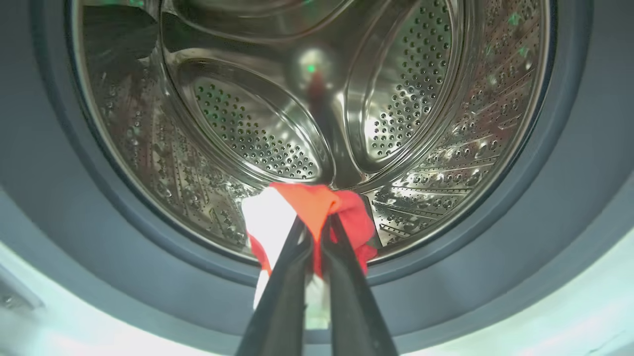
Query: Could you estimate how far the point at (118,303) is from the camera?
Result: 16.5 cm
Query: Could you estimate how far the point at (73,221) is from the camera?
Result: 15.3 cm
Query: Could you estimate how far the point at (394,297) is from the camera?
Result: 21.1 cm
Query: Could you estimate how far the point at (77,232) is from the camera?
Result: 15.4 cm
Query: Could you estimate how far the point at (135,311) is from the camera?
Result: 17.2 cm
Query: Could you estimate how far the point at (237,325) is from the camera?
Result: 20.9 cm
